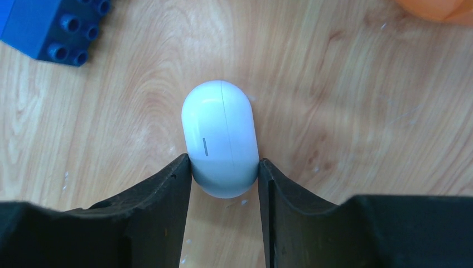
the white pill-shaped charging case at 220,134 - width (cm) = 3.8
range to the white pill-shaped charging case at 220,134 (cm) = 12.7
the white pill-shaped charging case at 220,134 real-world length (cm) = 6.6
